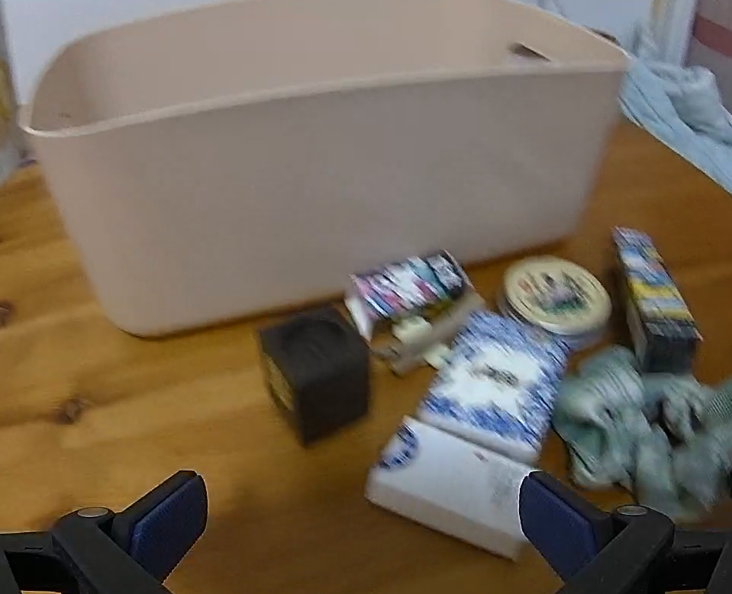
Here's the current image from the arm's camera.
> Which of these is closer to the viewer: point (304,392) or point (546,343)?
Point (304,392), I think.
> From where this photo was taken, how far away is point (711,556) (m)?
About 0.076 m from the camera.
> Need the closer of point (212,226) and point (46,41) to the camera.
Point (212,226), by the look of it.
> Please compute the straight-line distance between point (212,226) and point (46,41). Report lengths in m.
I get 0.504 m.
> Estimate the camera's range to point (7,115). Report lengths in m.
Approximately 0.402 m.
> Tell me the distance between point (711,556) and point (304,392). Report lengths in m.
My estimate is 0.145 m.
